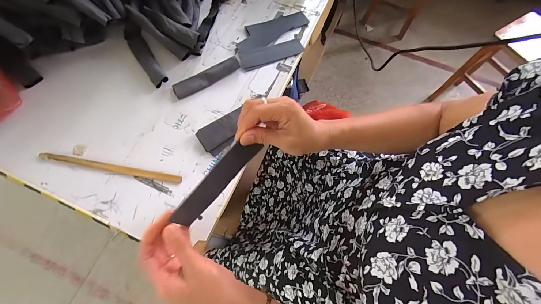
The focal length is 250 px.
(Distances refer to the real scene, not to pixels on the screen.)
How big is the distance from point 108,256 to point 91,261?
0.065m

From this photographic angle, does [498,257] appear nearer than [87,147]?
Yes

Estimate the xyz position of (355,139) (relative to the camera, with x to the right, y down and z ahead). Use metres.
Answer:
(0.124, -0.019, 0.359)

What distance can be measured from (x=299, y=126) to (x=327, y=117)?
924mm

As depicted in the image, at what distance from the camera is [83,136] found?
19.22 inches

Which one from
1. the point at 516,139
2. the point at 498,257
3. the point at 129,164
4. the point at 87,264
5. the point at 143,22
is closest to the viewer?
the point at 498,257

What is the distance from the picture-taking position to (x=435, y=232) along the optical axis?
223 millimetres

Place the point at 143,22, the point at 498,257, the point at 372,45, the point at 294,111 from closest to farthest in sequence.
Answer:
the point at 498,257 → the point at 294,111 → the point at 143,22 → the point at 372,45

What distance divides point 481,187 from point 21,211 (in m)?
1.617

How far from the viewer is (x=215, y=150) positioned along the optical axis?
0.475m

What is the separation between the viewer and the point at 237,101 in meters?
0.521

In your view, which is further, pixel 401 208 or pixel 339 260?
pixel 339 260

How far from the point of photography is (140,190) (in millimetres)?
446

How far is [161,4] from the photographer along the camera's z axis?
0.549m

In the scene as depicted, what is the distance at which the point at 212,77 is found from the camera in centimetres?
53.6

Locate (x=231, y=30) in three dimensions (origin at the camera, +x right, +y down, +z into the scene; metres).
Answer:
(-0.095, -0.293, 0.595)

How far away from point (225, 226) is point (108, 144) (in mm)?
634

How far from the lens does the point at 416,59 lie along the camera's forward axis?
5.043 feet

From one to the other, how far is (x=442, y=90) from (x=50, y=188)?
67.41 inches

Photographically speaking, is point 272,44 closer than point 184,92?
No

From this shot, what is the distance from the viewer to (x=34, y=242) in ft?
3.598

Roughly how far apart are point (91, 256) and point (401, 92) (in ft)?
6.048

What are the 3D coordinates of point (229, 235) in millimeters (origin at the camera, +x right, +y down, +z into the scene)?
(-170, 341, 1008)
